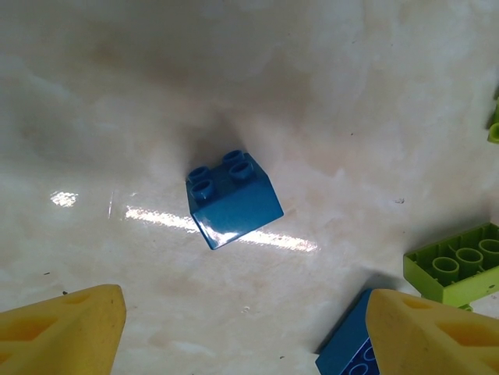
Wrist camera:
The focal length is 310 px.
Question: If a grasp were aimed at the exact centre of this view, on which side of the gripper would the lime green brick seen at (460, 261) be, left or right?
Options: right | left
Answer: right

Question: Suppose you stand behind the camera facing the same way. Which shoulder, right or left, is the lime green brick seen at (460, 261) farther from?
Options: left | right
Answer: left

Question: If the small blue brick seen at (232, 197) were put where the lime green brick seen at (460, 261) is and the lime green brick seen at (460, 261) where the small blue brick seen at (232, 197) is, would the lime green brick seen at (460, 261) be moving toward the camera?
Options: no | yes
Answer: yes

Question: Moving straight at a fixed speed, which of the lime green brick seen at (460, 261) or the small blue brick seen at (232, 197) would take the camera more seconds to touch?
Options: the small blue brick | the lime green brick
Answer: the lime green brick

